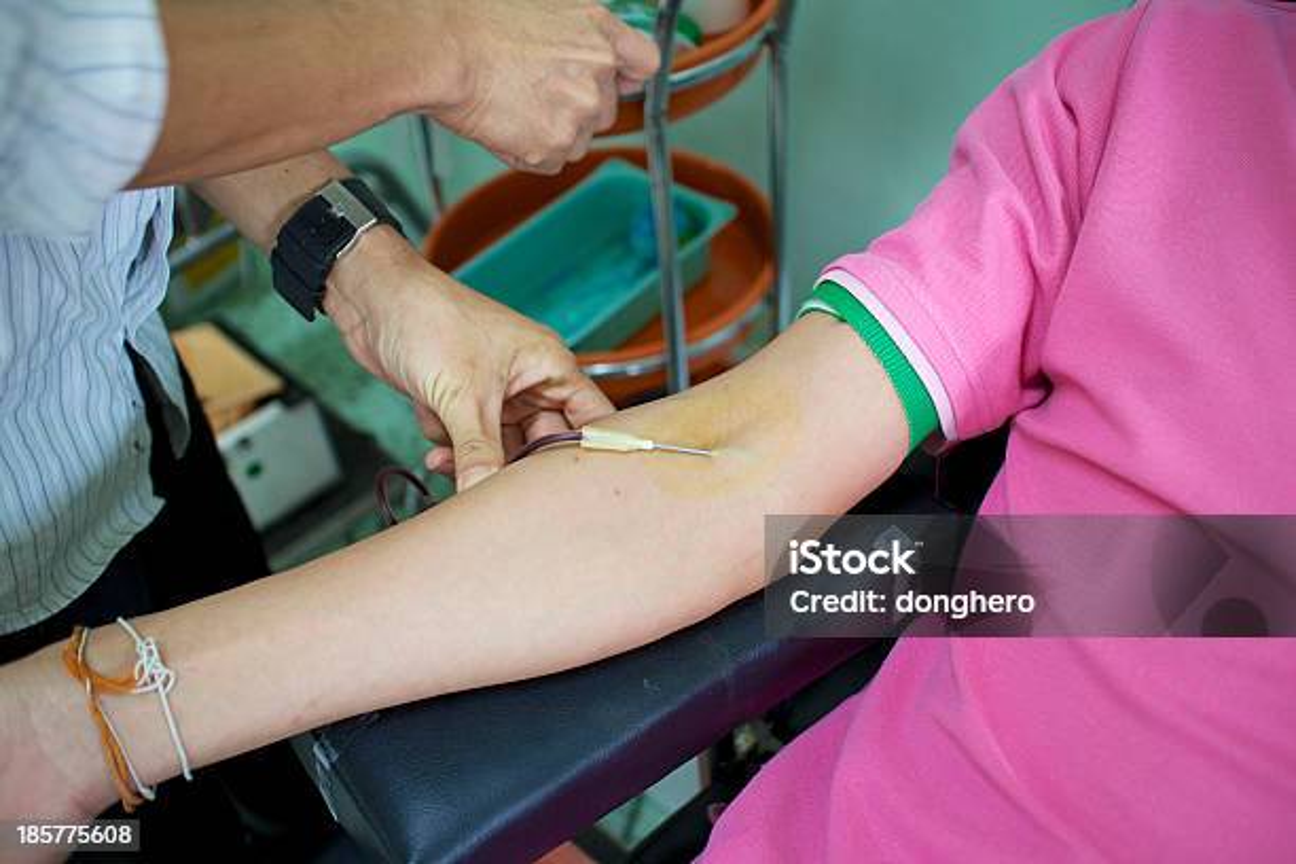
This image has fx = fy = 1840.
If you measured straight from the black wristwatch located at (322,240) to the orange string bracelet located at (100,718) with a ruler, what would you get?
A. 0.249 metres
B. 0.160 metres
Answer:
A
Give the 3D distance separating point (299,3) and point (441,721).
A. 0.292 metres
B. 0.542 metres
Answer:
A
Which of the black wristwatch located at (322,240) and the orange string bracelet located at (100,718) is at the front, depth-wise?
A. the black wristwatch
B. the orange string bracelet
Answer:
B
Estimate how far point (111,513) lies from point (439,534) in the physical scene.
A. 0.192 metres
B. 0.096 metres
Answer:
A
